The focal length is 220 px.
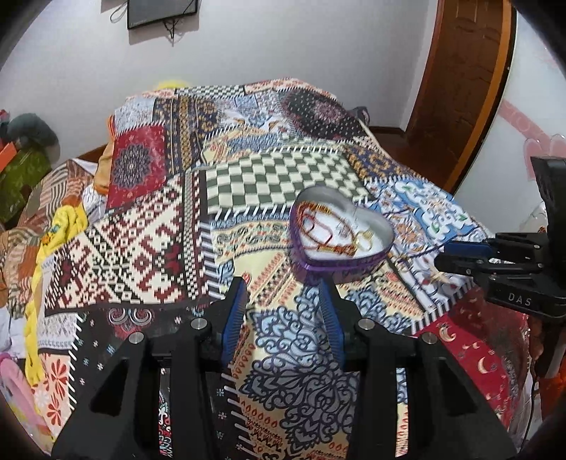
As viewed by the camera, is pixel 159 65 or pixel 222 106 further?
pixel 159 65

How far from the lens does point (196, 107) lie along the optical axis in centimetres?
49.3

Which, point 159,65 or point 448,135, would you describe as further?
point 448,135

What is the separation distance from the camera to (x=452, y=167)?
1385mm

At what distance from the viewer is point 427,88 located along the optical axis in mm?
1348

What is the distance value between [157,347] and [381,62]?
2.017 m

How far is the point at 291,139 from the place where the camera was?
0.415 metres

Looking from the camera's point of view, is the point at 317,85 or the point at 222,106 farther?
the point at 317,85

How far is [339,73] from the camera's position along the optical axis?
128.1cm

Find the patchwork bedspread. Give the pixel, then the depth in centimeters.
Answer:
(276, 176), 26.4 centimeters

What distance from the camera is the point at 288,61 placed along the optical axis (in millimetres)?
1117

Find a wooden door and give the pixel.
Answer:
[466,78]

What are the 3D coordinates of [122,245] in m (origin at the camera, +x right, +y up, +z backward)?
(-0.168, -0.018, -0.182)

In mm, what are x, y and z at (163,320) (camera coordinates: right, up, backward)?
(-97, -74, -144)

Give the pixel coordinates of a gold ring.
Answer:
(364,241)

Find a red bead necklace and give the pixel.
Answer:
[311, 226]

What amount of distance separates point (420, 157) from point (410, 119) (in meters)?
0.407

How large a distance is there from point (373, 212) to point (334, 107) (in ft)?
1.905

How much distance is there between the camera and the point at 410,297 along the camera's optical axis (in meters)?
0.169

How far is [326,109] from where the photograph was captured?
24.10 inches

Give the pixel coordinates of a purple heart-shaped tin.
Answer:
(368, 264)

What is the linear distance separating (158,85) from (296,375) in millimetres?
1462
